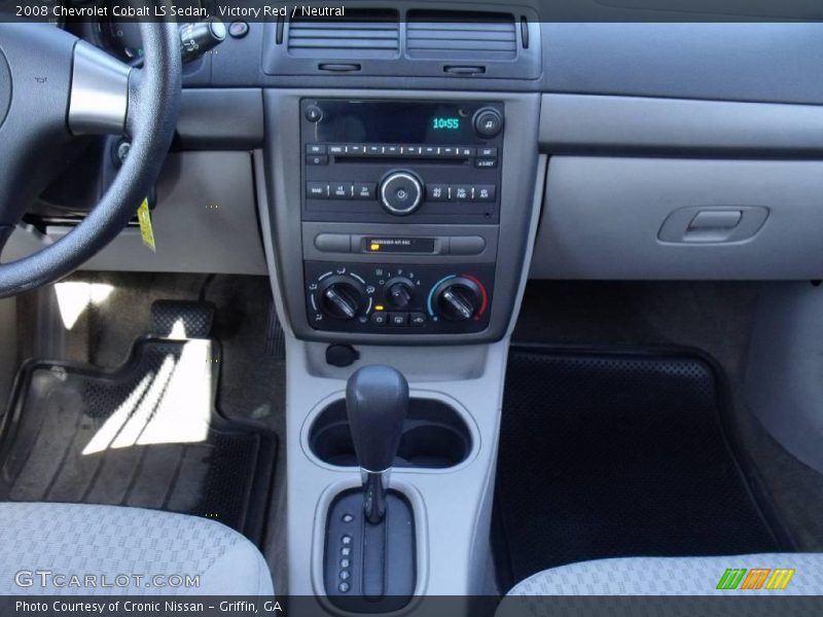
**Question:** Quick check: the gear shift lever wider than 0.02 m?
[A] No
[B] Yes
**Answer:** B

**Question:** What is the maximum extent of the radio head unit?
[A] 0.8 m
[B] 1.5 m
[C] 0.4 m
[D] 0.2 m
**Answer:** D

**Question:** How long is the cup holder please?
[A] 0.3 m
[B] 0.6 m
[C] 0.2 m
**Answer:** C

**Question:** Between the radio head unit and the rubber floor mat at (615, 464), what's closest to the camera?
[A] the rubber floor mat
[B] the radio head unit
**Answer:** B

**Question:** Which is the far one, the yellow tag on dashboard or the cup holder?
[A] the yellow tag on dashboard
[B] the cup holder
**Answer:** B

